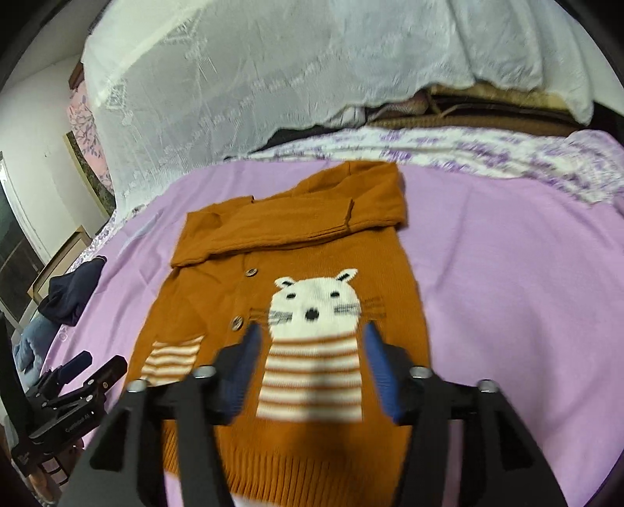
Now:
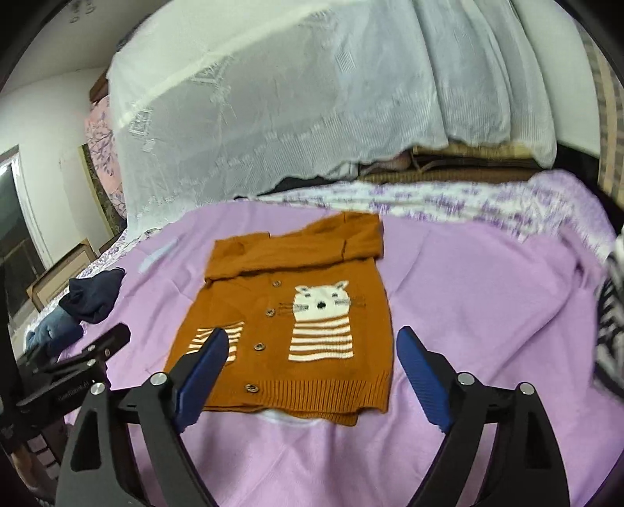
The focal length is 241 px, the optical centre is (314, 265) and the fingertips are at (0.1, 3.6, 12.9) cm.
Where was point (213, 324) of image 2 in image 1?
[170, 335]
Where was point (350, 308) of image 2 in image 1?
[359, 321]
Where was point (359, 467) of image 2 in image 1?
out of view
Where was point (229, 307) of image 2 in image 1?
[190, 309]
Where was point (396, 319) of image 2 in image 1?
[436, 342]
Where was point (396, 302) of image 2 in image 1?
[437, 307]
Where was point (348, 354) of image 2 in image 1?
[355, 413]
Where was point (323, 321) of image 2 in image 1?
[315, 343]
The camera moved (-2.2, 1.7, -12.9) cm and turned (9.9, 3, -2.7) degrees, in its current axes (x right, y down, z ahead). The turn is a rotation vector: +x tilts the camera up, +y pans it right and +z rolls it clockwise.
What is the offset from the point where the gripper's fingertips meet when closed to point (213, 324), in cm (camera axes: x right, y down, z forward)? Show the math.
In image 1: (170, 335)
Lens distortion: too large to triangulate
Estimated depth ~ 32.0 cm
Right of the camera ~ -14.5 cm
Down from the camera ~ 8.6 cm
From the fingertips = (right, down, depth) - fingertips = (-14.5, 8.6, 32.0) - (0.1, 3.6, 12.9) = (-14.6, 5.0, 19.1) cm
Between the fingers? no
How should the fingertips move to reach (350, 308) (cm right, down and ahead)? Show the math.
In image 1: (359, 321)
Lens distortion: small
With the camera's turn undone = (359, 321) rotated by (-9.9, -3, 2.7) degrees = (344, 368)
Parallax in y = 368 - 308 = 60 px
Pixels from centre = 368 - 265 = 103 px
Depth = (focal length * move down - pixels from centre * move ahead) / parallax = (241 * 1.7 - 103 * (-12.9)) / 60 = (409.7 - (-1328.7)) / 60 = 1738.4 / 60 = 29.0 cm
Right of the camera ~ 4.5 cm
Down from the camera ~ 5.3 cm
From the fingertips = (right, down, depth) - fingertips = (4.5, 5.3, 29.0) - (0.1, 3.6, 12.9) = (4.4, 1.7, 16.1) cm
Between the fingers? no
